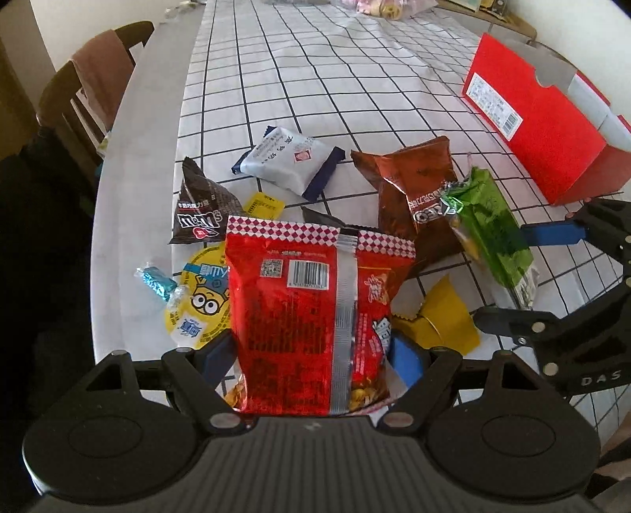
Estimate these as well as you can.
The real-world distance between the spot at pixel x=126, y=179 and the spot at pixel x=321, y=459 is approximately 11.2 inches.
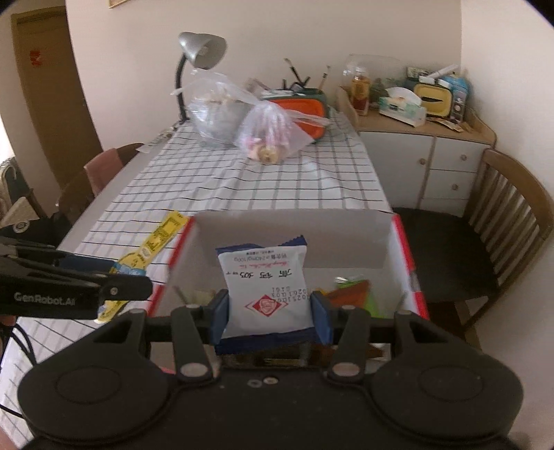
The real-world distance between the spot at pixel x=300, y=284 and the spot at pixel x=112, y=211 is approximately 24.4 inches.
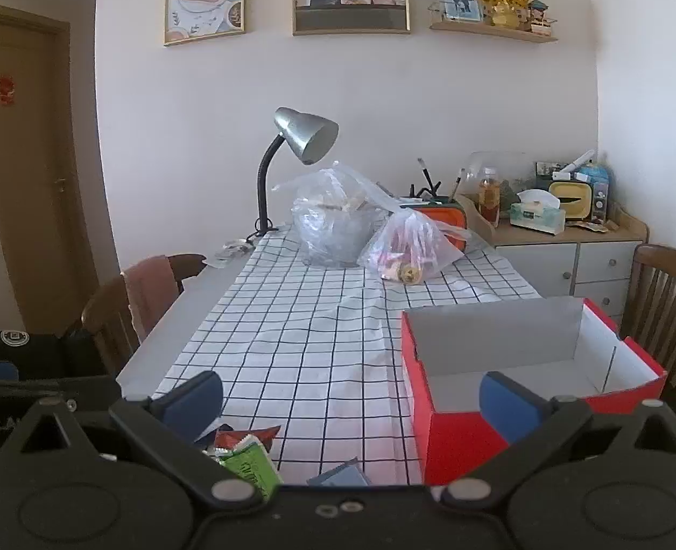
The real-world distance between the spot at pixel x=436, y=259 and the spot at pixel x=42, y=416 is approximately 32.8 inches.
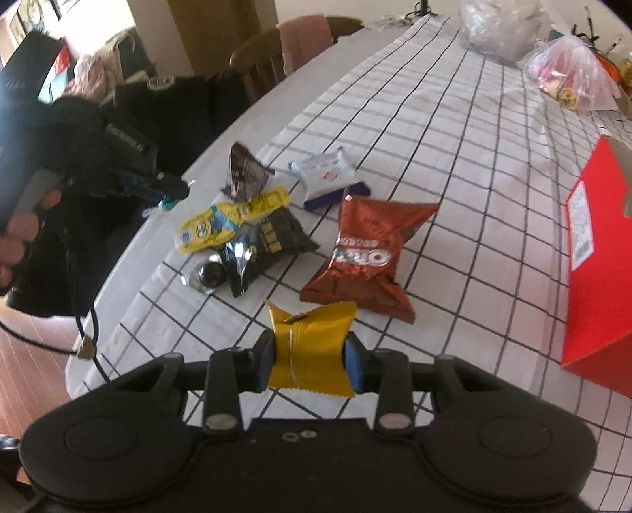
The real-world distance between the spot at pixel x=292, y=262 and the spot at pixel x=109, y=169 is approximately 6.5 inches.
